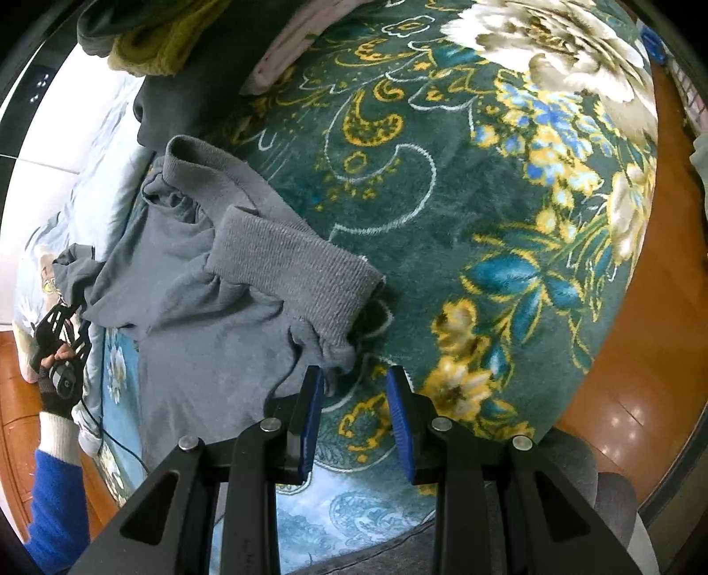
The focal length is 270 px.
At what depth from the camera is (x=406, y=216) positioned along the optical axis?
0.16 m

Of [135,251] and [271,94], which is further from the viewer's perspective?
[135,251]

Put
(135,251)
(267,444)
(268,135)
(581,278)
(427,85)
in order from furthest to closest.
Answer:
(135,251) → (268,135) → (427,85) → (581,278) → (267,444)

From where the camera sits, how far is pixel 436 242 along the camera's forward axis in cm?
15.3

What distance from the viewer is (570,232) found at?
0.12m

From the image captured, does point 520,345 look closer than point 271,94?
Yes

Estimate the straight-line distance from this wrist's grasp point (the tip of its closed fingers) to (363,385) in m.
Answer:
0.04

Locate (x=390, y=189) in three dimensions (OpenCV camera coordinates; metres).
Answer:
(0.024, -0.072, 0.162)

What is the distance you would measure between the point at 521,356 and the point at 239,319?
181 mm

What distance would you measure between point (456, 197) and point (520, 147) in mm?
62

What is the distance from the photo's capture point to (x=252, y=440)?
0.07m

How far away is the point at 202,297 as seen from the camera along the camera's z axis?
16.8cm

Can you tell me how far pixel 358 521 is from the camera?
0.564 feet

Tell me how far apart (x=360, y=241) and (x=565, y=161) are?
0.15m

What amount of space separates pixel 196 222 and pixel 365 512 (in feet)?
0.96

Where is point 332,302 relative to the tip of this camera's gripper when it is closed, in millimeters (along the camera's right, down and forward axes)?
(-11, -37, 3)

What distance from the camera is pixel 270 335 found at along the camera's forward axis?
163mm

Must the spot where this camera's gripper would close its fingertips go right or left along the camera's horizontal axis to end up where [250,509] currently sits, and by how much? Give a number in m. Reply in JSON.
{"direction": "left", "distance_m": 0.024}

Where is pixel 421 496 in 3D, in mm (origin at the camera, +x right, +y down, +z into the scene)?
(49, 139, 155)

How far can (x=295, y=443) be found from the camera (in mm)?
71

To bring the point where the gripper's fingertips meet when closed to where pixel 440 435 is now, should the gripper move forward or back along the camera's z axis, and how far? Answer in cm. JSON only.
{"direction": "back", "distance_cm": 5.8}

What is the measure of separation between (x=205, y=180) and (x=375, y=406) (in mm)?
226

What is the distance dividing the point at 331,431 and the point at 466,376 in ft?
0.33

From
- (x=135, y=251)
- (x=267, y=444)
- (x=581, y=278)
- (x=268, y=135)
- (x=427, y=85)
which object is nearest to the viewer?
(x=267, y=444)

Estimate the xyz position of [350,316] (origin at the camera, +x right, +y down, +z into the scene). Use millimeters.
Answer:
(-1, 6, 135)

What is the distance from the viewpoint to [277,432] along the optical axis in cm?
7.4

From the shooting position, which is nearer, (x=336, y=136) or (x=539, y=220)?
(x=539, y=220)
